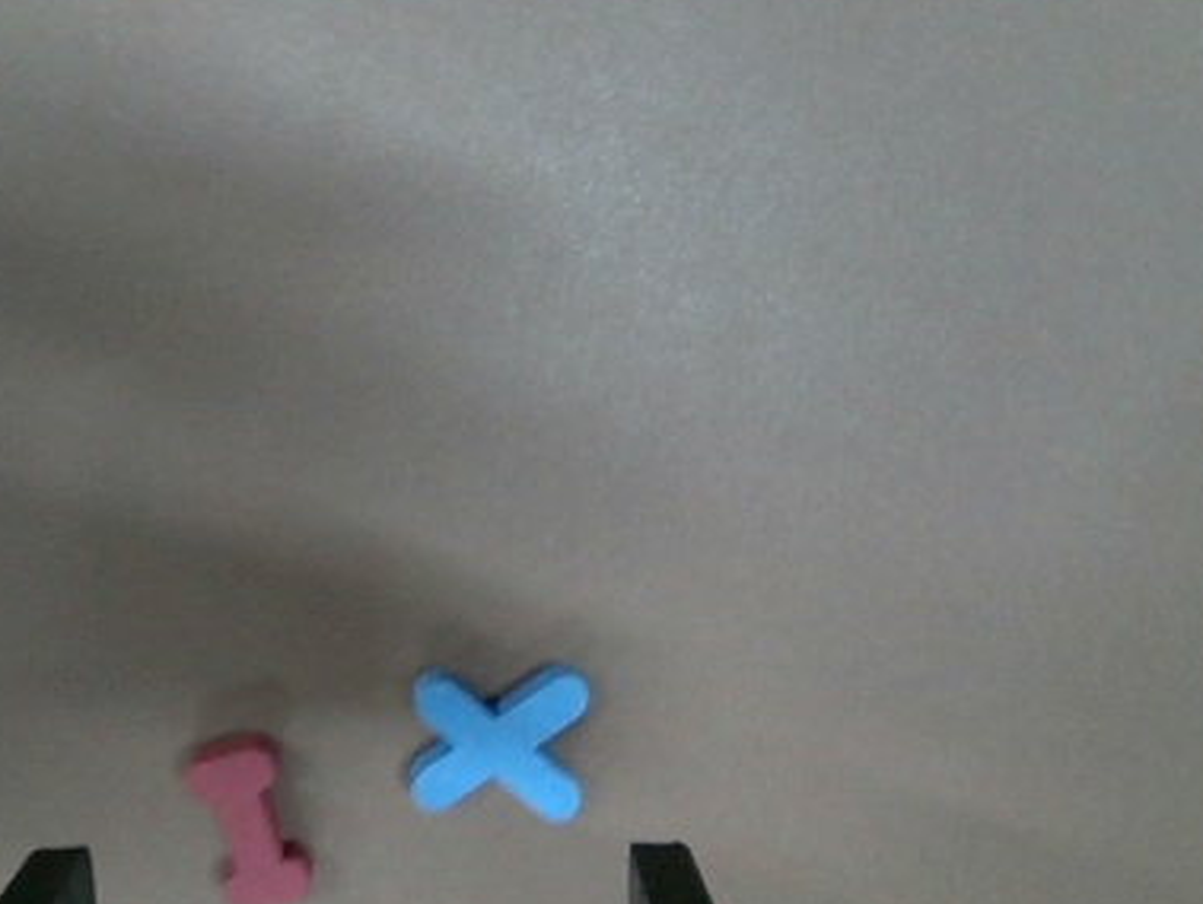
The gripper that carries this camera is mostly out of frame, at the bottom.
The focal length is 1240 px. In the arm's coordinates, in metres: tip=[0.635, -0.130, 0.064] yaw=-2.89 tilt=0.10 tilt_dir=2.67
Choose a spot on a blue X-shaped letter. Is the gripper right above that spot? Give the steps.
Blue X-shaped letter: at (494, 740)
Spot straight below the gripper: (355, 698)
Error right in the picture ≈ 0.025 m
Error up in the picture ≈ -0.006 m
Picture right, in the arm's axes = (cos(yaw), sin(yaw)) = (cos(-2.89), sin(-2.89)) = (-0.969, -0.249)
Picture up, in the arm's axes = (-sin(yaw), cos(yaw)) = (0.249, -0.969)
Move = error right · picture right + error up · picture up = 0.025 · (-0.969, -0.249) + (-0.006) · (0.249, -0.969) = (-0.026, 0.000) m
Target = tip + move = (0.635, -0.130) + (-0.026, 0.000) = (0.609, -0.130) m
Length of the move = √((-0.026)² + 0.000²) = 0.026 m
Lined up (within 0.02 m)? 0.026 ≥ 0.02, so no
